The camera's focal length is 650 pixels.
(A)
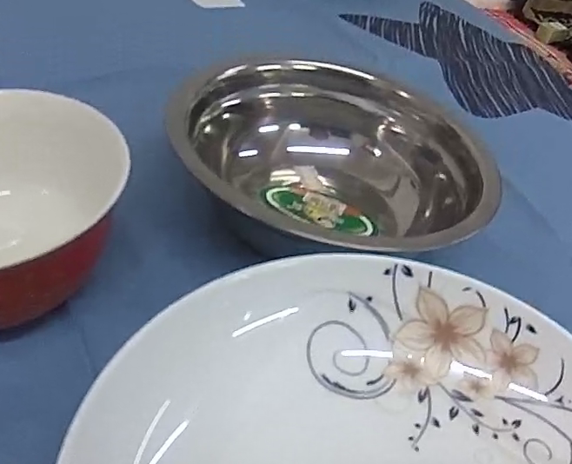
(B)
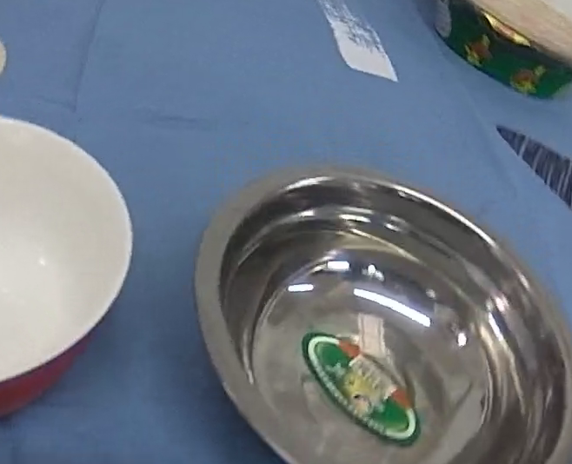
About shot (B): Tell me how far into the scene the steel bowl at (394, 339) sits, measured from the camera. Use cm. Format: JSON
{"value_cm": 25.3}
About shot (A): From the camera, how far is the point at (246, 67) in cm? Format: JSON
{"value_cm": 30.7}
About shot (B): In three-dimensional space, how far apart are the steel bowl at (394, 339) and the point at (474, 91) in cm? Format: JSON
{"value_cm": 28.3}
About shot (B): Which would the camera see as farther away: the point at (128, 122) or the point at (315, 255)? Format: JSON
{"value": "point at (128, 122)"}
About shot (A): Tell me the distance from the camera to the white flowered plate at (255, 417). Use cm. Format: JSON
{"value_cm": 16.9}
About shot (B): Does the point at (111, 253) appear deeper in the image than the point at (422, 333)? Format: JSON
{"value": false}
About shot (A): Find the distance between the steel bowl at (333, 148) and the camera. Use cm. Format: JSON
{"value_cm": 31.5}
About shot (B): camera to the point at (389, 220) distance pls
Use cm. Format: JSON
{"value_cm": 25.4}
